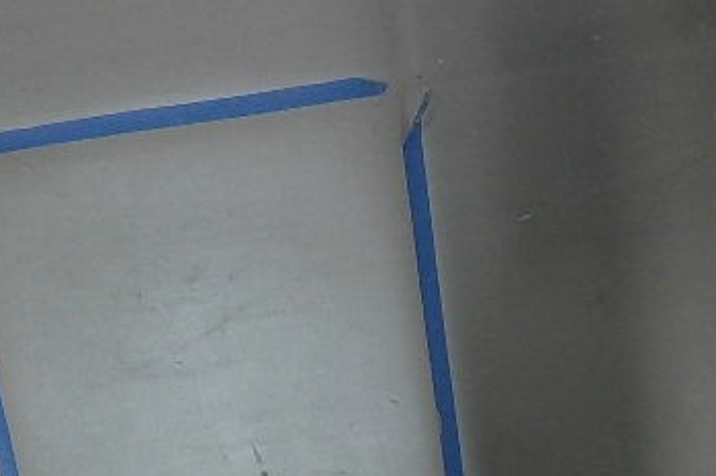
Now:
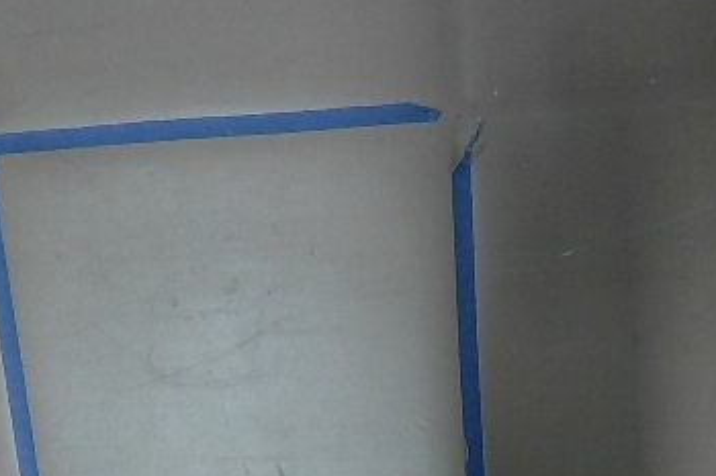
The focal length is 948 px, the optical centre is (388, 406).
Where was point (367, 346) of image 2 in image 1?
[333, 324]
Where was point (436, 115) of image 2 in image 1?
[383, 88]
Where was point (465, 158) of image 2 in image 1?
[414, 129]
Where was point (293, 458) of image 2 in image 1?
[269, 441]
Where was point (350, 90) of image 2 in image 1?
[295, 70]
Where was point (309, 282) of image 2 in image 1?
[270, 265]
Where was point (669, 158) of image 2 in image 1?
[619, 114]
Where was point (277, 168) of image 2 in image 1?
[228, 153]
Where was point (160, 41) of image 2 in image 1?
[102, 35]
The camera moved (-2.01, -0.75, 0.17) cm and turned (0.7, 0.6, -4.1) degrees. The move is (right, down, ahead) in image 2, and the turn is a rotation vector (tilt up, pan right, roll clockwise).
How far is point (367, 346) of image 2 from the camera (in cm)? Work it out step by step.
In image 1: (333, 324)
Lens distortion: small
Corrected for the turn = (333, 324) rotated by (-0.7, -0.6, 4.1) degrees = (329, 332)
Shift in x = 329 − 367 = -38 px
Pixels from centre = 329 − 388 = -59 px
Depth = (focal length × move right − pixels from centre × move ahead) ÷ shift = (948 × (-2.01) − (-59) × 0.17) ÷ (-38) = (-1905.48 − (-10.03)) ÷ (-38) = -1895.45 ÷ (-38) = 49.9 cm
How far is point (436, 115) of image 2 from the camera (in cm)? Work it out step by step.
In image 1: (383, 88)
Lens distortion: small
Corrected for the turn = (383, 88) rotated by (-0.7, -0.6, 4.1) degrees = (395, 101)
Shift in x = 395 − 436 = -41 px
Pixels from centre = 395 − 388 = 7 px
Depth = (focal length × move right − pixels from centre × move ahead) ÷ shift = (948 × (-2.01) − 7 × 0.17) ÷ (-41) = (-1905.48 − 1.19) ÷ (-41) = -1906.67 ÷ (-41) = 46.5 cm
